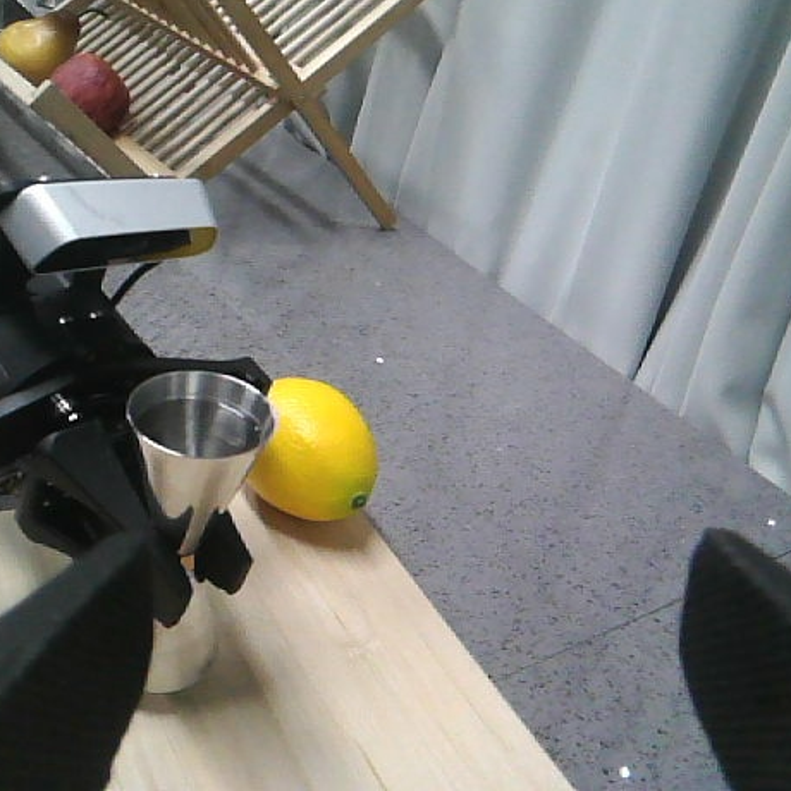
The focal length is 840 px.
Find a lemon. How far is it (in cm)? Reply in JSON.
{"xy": [315, 472], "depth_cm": 40.0}
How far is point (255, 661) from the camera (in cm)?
35.3
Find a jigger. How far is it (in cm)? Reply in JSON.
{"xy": [200, 422], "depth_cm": 28.5}
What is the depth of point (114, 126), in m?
0.808
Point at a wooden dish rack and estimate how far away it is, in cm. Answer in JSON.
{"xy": [224, 50], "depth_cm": 77.2}
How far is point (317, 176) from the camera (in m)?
1.014
